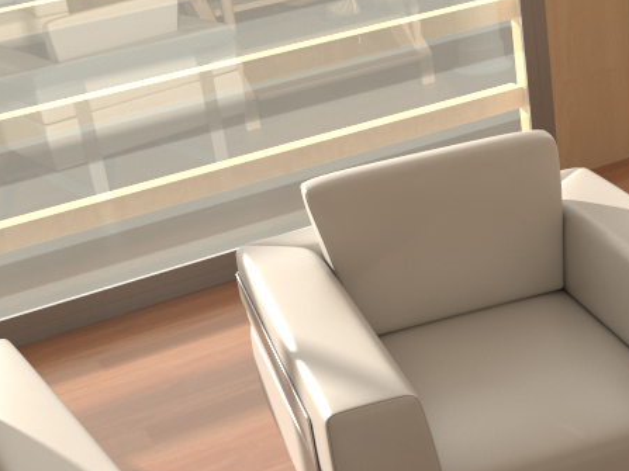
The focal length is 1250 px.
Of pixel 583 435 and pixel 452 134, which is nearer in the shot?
pixel 583 435

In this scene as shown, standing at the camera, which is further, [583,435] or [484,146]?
[484,146]

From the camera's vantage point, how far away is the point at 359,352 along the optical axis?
88.9 inches

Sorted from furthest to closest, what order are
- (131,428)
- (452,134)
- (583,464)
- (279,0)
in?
1. (452,134)
2. (279,0)
3. (131,428)
4. (583,464)

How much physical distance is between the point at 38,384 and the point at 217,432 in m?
0.96

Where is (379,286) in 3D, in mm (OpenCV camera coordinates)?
(140, 109, 2689)

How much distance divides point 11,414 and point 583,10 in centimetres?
288

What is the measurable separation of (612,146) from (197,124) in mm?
1634

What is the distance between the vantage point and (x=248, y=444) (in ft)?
10.4

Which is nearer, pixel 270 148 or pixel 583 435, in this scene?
pixel 583 435

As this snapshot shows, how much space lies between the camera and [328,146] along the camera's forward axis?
13.8 ft

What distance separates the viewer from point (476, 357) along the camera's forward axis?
8.34 ft

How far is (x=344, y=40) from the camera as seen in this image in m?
4.11

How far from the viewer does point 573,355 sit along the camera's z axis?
2.49 meters

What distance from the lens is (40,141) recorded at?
3811mm

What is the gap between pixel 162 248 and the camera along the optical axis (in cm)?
406

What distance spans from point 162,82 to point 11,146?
493 mm

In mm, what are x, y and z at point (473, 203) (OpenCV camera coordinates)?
(348, -71, 2713)

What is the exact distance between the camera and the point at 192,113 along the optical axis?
397 centimetres

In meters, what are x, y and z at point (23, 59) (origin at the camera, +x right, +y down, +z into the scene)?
(-0.85, -0.51, 3.73)

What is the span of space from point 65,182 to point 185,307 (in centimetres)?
55

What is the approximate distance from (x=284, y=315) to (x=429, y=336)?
1.24 feet

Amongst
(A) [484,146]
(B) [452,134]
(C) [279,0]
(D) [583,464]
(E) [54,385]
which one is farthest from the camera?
(B) [452,134]
